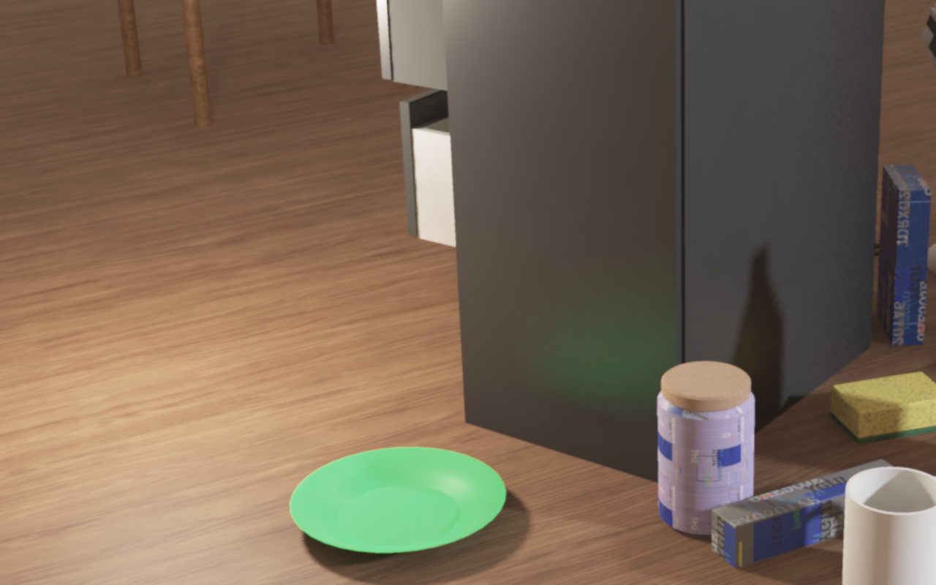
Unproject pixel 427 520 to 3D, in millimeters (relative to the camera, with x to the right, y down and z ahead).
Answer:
(-38, 215, 1691)

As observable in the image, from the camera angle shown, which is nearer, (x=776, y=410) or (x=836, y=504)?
(x=836, y=504)

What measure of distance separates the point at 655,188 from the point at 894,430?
38.9cm

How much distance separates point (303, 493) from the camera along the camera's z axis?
171.7 cm

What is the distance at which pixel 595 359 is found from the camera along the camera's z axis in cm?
174.4

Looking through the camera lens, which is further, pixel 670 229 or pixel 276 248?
pixel 276 248

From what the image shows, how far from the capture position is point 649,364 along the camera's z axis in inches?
67.04

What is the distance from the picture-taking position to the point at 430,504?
171.9 cm

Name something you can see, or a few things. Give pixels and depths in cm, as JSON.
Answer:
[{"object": "box", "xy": [783, 518], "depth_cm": 159.8}]

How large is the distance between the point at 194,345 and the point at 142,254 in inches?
13.04

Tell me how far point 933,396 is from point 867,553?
1.146 ft

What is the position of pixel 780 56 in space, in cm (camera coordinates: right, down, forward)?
(29.8, -22.5, 171.2)

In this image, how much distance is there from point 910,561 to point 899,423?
32.5 centimetres

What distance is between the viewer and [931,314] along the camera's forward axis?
6.859ft

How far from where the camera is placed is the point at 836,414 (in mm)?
1839

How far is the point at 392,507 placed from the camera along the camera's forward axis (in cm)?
171.8

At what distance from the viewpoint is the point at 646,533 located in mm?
1657
